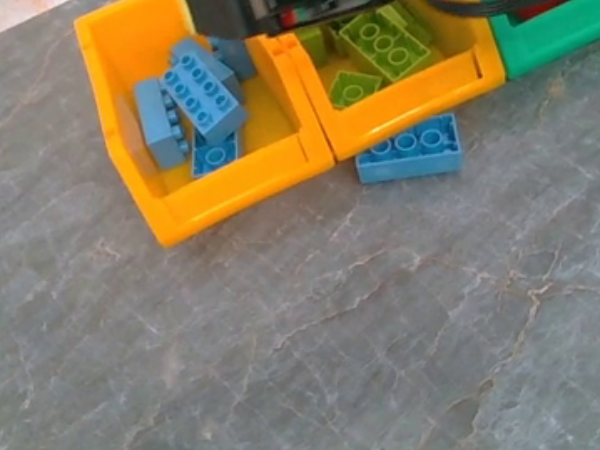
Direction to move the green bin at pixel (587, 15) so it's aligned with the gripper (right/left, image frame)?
left
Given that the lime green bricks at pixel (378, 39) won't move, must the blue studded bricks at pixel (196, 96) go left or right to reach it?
right
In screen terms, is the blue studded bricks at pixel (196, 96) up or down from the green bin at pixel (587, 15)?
down
